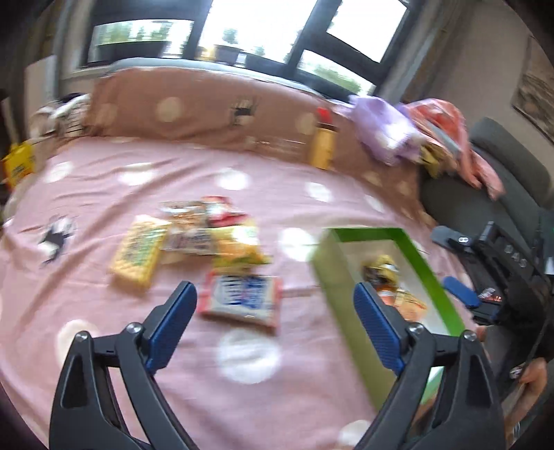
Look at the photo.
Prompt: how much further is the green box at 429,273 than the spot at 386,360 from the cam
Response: 239mm behind.

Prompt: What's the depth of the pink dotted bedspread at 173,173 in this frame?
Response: 357mm or so.

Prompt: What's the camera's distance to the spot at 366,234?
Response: Estimated at 336mm.

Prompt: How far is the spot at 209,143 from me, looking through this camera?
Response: It's about 512mm away.

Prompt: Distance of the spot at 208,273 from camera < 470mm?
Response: Yep.

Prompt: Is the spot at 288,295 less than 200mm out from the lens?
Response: Nope.

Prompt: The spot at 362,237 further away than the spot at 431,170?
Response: Nope.

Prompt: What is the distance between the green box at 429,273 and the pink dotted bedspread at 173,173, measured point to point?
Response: About 511mm.

